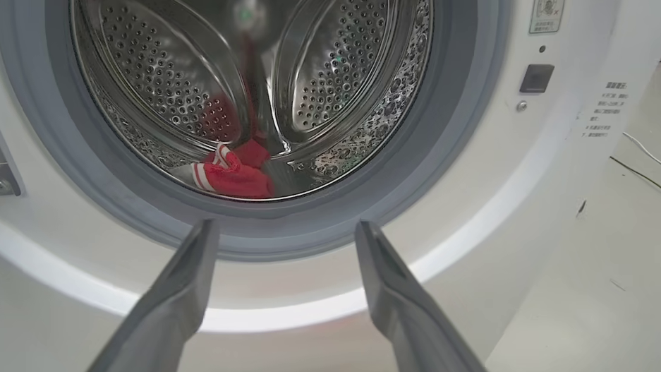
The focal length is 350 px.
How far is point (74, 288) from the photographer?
25.0 cm

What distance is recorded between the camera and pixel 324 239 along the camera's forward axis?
0.978 ft

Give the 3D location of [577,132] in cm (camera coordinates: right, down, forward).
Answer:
(18.5, -4.1, 27.3)

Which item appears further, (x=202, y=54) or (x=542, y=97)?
(x=202, y=54)

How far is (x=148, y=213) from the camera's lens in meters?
0.245

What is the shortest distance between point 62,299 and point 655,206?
132.4 cm

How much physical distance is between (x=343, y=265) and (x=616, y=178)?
45.58 inches

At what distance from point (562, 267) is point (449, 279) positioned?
56.7 cm

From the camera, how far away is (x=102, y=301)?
0.264 metres

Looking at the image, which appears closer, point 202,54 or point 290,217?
point 290,217

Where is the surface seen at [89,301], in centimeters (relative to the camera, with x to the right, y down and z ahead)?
(-19.4, 9.4, 25.7)

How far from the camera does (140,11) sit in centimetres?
45.6

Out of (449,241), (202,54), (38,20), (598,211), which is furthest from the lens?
(598,211)

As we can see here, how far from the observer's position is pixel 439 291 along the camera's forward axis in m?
0.351

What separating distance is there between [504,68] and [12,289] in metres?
0.396

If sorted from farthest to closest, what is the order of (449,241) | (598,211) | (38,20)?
(598,211)
(449,241)
(38,20)

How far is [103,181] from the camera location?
0.221m

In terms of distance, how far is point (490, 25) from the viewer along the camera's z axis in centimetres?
22.2

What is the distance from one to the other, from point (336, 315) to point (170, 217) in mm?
184

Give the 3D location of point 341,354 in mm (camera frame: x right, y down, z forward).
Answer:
(12, 183, 380)

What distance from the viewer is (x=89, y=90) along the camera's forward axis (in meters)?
0.223

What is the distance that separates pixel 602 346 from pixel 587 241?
304 millimetres

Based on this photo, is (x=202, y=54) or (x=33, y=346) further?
(x=202, y=54)
